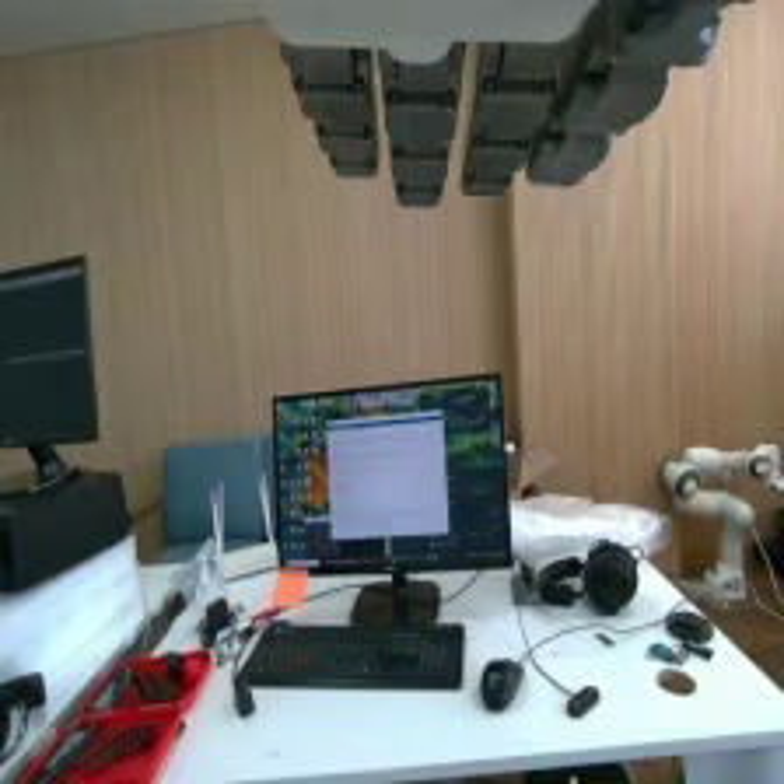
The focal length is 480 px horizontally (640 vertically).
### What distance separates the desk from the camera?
0.813 m

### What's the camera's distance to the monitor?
1.114 m

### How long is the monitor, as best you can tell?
0.538 m

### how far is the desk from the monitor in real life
0.415 m

